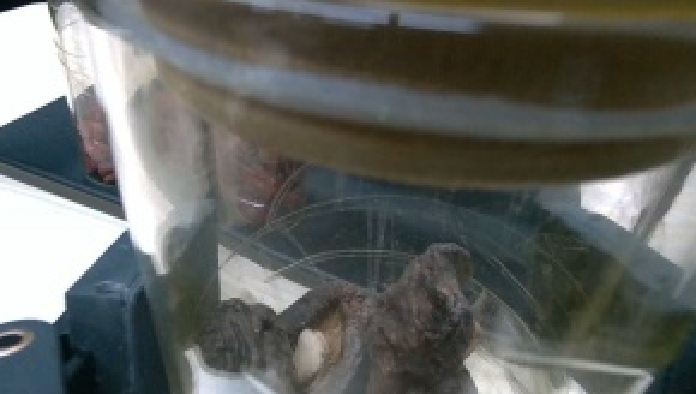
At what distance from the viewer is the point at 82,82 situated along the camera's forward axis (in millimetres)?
270

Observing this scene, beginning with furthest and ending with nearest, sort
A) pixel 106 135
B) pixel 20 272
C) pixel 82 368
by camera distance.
pixel 106 135
pixel 20 272
pixel 82 368

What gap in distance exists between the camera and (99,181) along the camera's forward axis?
305 millimetres

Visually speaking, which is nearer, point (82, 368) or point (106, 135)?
point (82, 368)

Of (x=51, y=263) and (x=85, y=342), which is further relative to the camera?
(x=51, y=263)

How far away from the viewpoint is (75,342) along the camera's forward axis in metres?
0.070

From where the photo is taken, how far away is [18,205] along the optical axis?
0.303 meters

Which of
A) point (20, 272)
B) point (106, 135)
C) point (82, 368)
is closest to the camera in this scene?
point (82, 368)

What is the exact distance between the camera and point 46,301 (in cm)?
24.9

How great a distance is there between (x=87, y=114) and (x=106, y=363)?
0.814 feet

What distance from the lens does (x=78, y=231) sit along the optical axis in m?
0.290

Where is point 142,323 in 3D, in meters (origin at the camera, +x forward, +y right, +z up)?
(0.072, -0.029, -0.018)

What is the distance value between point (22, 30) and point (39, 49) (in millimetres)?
62

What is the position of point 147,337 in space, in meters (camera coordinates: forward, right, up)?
(0.073, -0.029, -0.020)

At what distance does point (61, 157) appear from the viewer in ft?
1.061

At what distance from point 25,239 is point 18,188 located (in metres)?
0.051

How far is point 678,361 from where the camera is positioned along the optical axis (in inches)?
2.91

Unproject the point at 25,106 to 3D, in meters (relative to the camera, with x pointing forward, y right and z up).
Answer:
(0.397, -0.255, 0.071)

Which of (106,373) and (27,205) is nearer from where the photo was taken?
(106,373)

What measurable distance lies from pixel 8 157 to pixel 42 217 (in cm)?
5.5

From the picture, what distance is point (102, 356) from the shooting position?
0.229ft

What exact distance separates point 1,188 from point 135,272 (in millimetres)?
302
